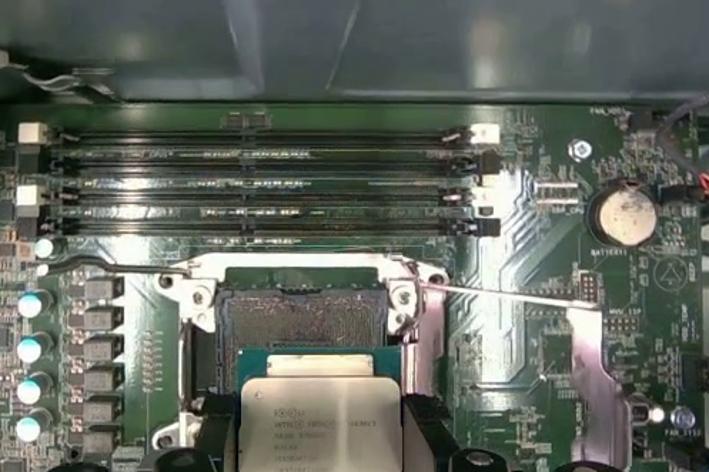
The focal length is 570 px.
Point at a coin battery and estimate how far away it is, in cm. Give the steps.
Pixel: (624, 214)
Endpoints: (588, 214), (656, 214)
Size in pixels = 656 − 588 = 68 px
Real size ≈ 2.3 cm
Depth = focal length × real size ÷ size in pixels = 570 × 2.3 ÷ 68 = 19.3 cm
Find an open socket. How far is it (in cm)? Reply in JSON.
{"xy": [305, 328], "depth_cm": 19.3}
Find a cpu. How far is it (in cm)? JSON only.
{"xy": [320, 447], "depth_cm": 15.0}
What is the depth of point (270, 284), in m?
0.197
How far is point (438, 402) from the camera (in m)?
0.149
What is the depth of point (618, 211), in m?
0.194
